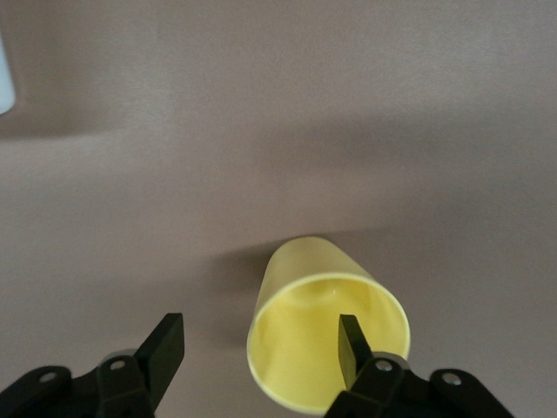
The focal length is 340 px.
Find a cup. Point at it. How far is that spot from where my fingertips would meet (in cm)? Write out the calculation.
Where the fingertips would meet: pixel (260, 340), depth ≈ 16.4 cm
Cup: pixel (300, 308), depth ≈ 23.3 cm
Ahead = object depth - fingertip depth = 23.3 - 16.4 = 6.9 cm
Right of the fingertips ≈ 2.4 cm
Down from the fingertips ≈ 0.4 cm
Straight-line distance = √(ahead² + right² + down²) = √(6.9² + 2.4² + 0.4²) = 7.3 cm
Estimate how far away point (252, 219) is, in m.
0.227
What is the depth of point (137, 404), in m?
0.086
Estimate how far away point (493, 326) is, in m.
0.259
